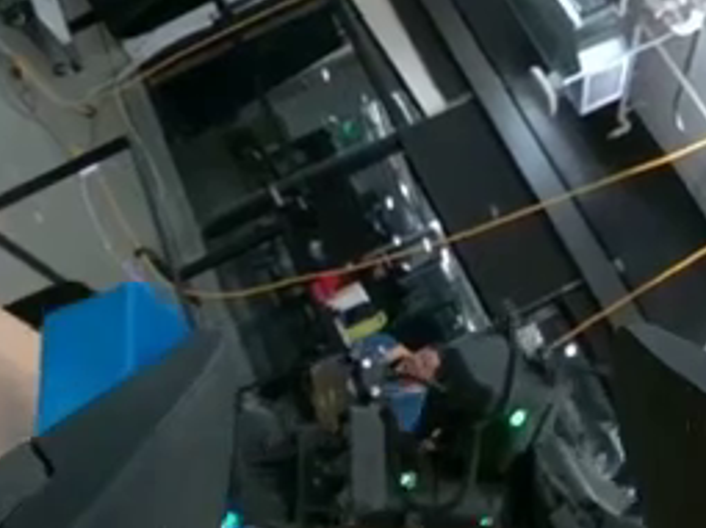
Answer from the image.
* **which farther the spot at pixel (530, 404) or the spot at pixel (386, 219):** The spot at pixel (386, 219).
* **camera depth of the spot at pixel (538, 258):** 4.66 m.
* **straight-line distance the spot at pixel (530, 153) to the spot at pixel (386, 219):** 0.85 m.
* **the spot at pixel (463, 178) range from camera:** 4.72 m.
